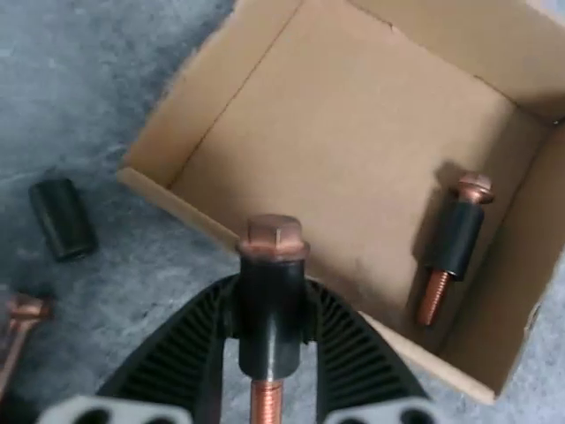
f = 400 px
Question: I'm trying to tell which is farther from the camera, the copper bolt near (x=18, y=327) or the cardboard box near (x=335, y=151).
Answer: The cardboard box, by depth.

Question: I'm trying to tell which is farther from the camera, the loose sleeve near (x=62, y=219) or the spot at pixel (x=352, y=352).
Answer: The loose sleeve near (x=62, y=219), by depth.

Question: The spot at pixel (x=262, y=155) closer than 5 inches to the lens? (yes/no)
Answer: No.

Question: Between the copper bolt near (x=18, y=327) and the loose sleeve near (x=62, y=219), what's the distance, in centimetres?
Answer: It's about 4.9 centimetres.

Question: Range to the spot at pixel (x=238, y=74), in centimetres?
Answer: Roughly 20.6 centimetres.

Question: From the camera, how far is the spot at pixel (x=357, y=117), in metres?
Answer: I'd estimate 0.221 metres.

